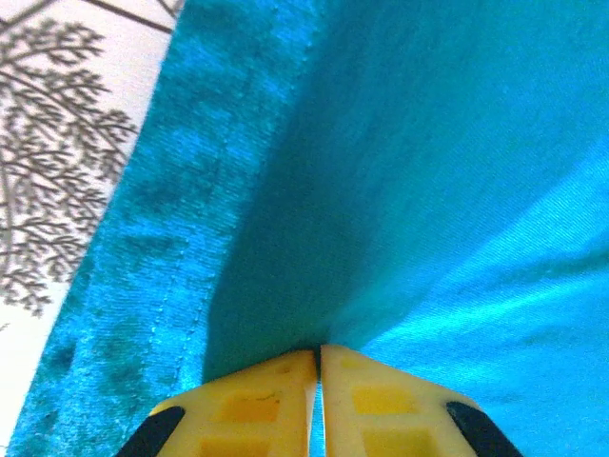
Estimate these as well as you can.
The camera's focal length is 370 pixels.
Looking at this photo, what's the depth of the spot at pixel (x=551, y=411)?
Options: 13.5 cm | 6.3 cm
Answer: 13.5 cm
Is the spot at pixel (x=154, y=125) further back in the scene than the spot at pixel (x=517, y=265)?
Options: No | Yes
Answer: No
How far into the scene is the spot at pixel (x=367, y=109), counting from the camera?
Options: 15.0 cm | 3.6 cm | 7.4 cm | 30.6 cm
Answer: 7.4 cm
